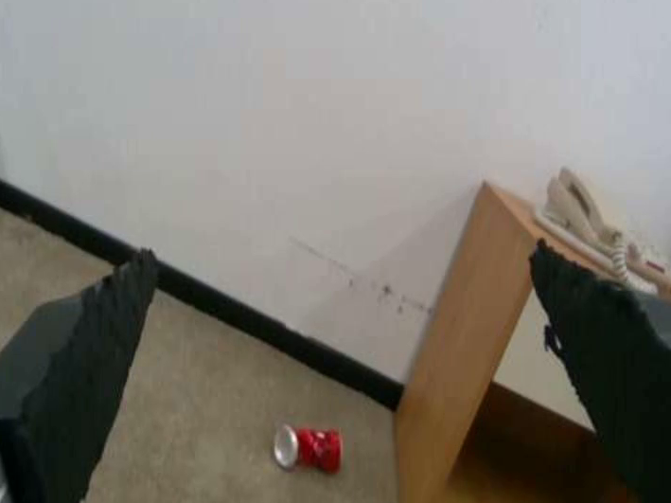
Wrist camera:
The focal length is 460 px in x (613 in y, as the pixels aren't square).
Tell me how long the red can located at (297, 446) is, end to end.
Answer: approximately 121 mm
